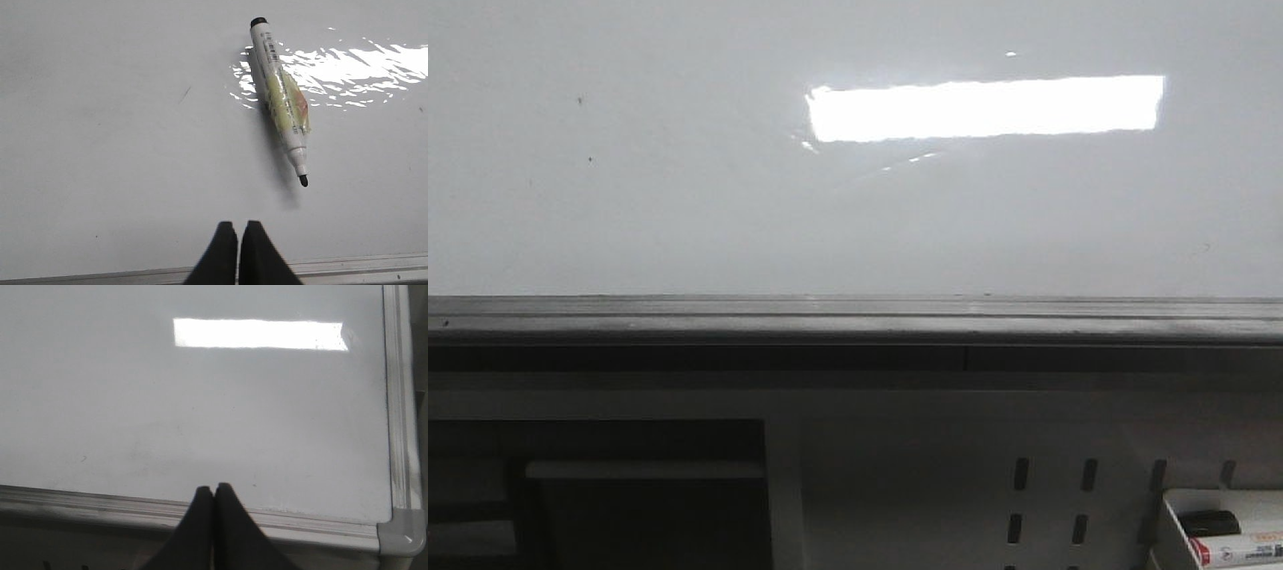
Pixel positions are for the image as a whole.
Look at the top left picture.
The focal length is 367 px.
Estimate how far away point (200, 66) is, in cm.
29.0
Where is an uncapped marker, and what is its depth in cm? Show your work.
Pixel: (279, 101)
Edge pixels: (267, 108), (302, 93)
Size in pixels = √((302 − 267)² + (108 − 93)²) = 38 px
True size ≈ 2.8 cm
Depth = focal length × true size / size in pixels = 367 × 2.8 / 38 = 27.0 cm
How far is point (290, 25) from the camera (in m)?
0.306
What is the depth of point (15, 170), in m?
0.257
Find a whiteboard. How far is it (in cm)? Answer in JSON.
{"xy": [113, 128], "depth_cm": 27.1}
